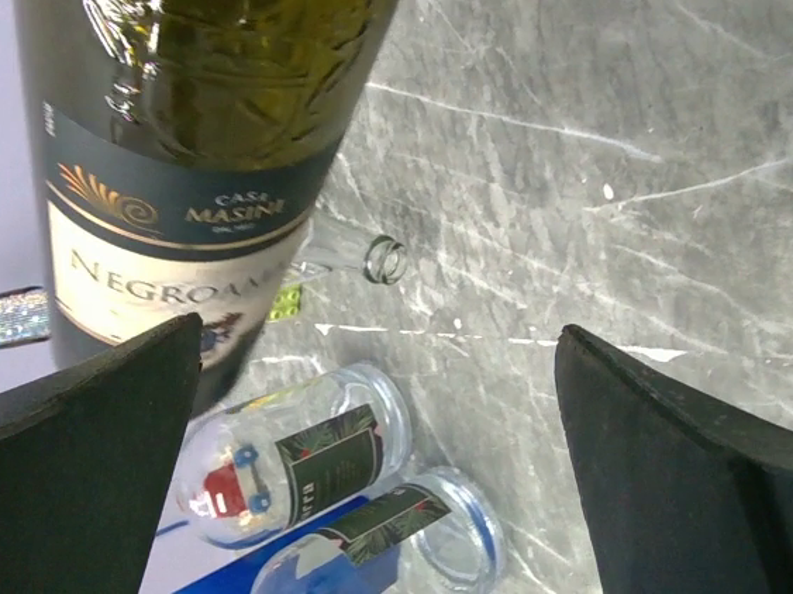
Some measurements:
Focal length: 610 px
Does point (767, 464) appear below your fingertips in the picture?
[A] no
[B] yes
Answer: B
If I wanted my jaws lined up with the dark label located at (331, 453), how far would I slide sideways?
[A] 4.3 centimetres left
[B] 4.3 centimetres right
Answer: A
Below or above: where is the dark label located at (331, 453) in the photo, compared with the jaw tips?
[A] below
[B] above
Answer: A
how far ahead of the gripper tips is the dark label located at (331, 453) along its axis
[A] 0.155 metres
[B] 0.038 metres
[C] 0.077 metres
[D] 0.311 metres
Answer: C
